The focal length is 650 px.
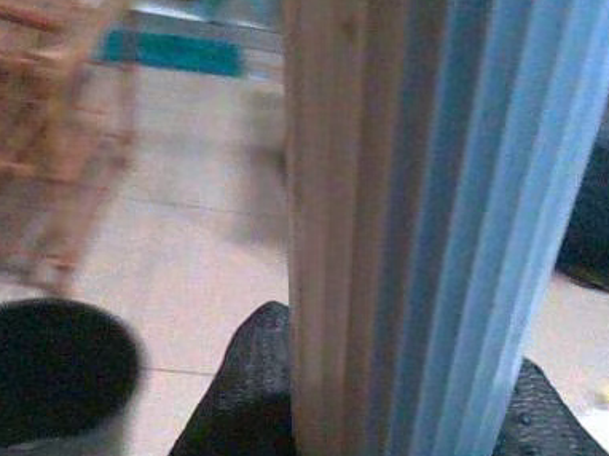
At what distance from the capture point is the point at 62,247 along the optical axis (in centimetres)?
104.7

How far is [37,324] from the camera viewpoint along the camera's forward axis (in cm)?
80.4

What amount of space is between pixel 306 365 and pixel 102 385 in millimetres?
835

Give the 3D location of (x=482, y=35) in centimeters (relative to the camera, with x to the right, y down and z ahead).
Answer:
(1.4, -1.5, 5.1)

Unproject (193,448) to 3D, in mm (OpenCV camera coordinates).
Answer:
(-11, 22, 64)

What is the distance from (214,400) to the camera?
0.070 m

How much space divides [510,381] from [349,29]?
34 mm

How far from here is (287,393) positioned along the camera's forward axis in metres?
0.069

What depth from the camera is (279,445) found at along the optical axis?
6.4 cm

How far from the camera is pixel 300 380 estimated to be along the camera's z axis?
5.9 centimetres

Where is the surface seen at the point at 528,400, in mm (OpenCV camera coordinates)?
(24, 19, 69)

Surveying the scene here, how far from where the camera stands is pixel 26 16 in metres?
0.991

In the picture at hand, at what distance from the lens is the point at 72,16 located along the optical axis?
1.063m

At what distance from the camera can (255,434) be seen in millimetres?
64

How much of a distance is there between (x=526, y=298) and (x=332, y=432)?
0.021 m
